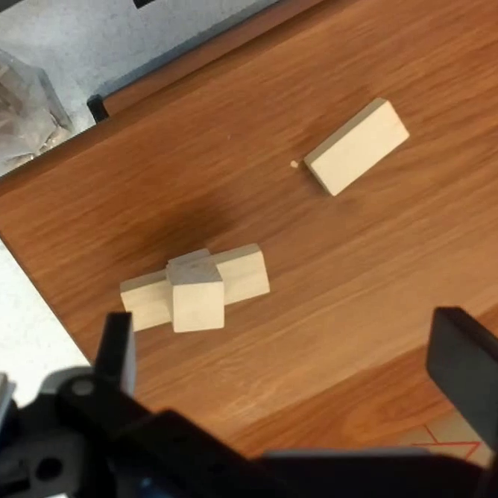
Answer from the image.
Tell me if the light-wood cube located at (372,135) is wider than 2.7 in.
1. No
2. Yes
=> 1
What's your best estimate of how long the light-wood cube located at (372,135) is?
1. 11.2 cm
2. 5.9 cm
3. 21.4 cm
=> 2
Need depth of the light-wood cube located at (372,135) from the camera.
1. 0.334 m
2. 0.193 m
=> 1
